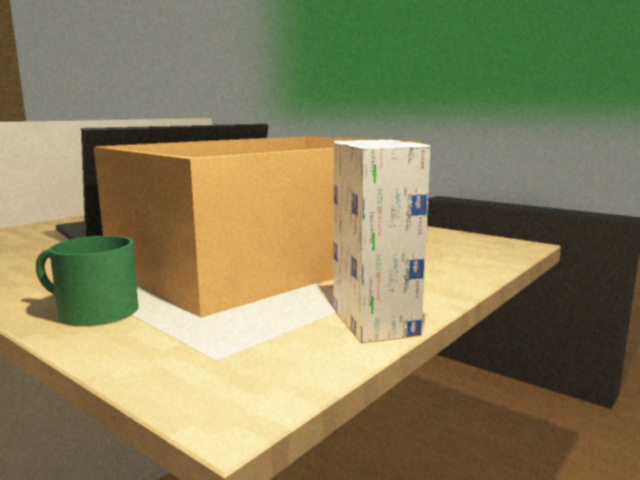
The distance between the lens and the spot at (222, 430) is 0.367 metres.
The 3D distance between the box seen at (380, 237) and the mug seen at (91, 279) comes to 0.296 metres.
The box seen at (380, 237) has a depth from the camera of 0.481 metres.
distance from the spot at (222, 430) to the spot at (352, 307) is roughly 0.193 metres
Depth-wise, the spot at (627, 371) exceeds the mug seen at (91, 279) by 1.422 metres.
The spot at (449, 393) is at a depth of 1.812 metres.
The camera is separated from the spot at (352, 307) by 0.518 metres.
Between the spot at (409, 285) and the spot at (633, 416), the lens is nearest to the spot at (409, 285).
